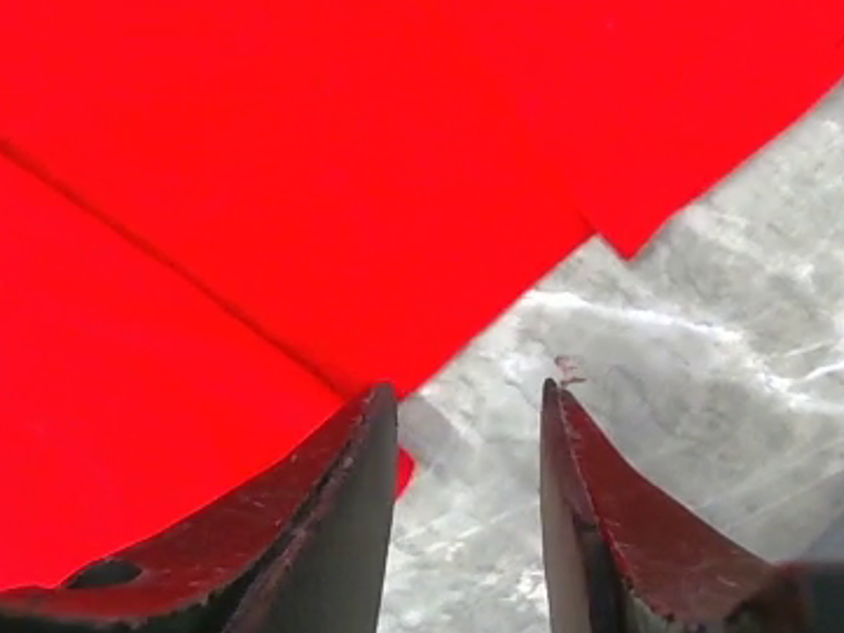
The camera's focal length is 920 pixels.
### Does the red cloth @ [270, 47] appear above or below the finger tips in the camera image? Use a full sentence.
The red cloth @ [270, 47] appears above the finger tips in the camera image.

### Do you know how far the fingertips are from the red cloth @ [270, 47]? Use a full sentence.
Measured from the fingertips, the red cloth @ [270, 47] is 9.5 centimetres away.

